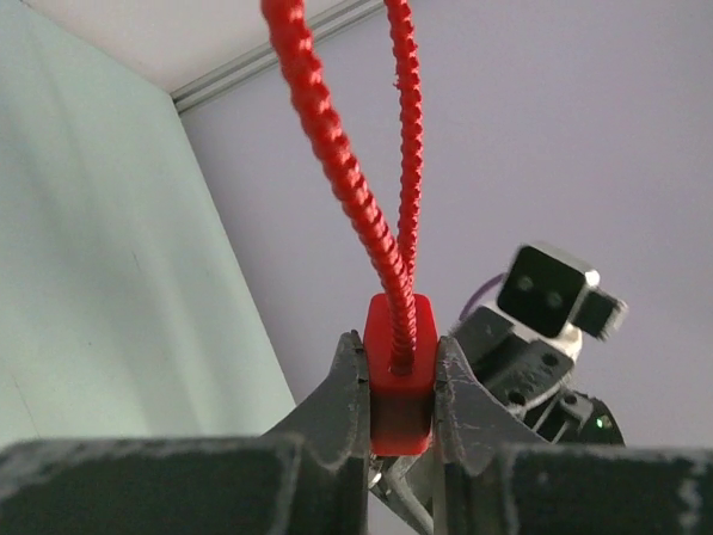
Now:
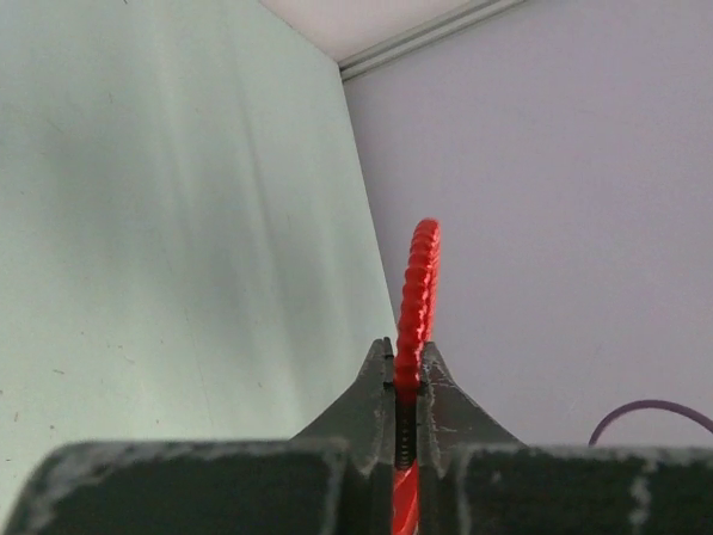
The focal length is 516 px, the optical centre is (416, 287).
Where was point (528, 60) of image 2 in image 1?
[368, 77]
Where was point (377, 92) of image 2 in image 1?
[219, 122]
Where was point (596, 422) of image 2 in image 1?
hidden
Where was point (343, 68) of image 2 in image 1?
[177, 100]
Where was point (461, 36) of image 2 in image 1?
hidden
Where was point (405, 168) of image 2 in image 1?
[261, 197]
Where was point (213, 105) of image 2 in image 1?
[21, 140]
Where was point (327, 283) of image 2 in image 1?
[194, 325]
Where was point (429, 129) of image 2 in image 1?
[280, 154]
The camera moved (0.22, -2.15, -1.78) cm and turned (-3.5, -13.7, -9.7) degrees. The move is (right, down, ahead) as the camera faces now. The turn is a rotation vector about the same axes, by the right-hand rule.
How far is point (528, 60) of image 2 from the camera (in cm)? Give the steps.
Same point in image 1: (368, 77)
Lens distortion: small
Without the rotation = (368, 77) rotated by (3.5, 13.7, 9.7) degrees = (533, 41)
Shift in y = 41 − 60 = -19 px
Pixels from centre = 41 − 287 = -246 px
Depth = (focal length × move down − pixels from centre × move ahead) / shift = (516 × (-2.15) − (-246) × (-1.78)) / (-19) = (-1109.4 − 437.88) / (-19) = -1547.28 / (-19) = 81.4 cm
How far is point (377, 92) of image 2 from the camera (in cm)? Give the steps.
Same point in image 1: (219, 122)
Lens distortion: small
Without the rotation = (219, 122) rotated by (3.5, 13.7, 9.7) degrees = (379, 76)
Shift in y = 76 − 92 = -16 px
Pixels from centre = 76 − 287 = -211 px
Depth = (focal length × move down − pixels from centre × move ahead) / shift = (516 × (-2.15) − (-211) × (-1.78)) / (-16) = (-1109.4 − 375.58) / (-16) = -1484.98 / (-16) = 92.8 cm
